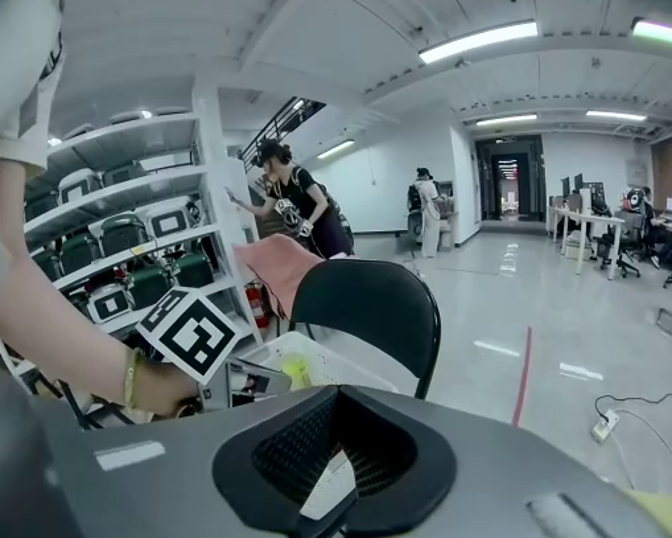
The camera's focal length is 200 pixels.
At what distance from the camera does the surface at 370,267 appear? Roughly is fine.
45 cm
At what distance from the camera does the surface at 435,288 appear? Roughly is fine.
207 cm
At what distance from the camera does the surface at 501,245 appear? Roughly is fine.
328 cm
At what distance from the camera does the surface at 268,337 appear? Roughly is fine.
168 cm
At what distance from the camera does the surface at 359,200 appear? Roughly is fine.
486 cm
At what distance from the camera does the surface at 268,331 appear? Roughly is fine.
179 cm
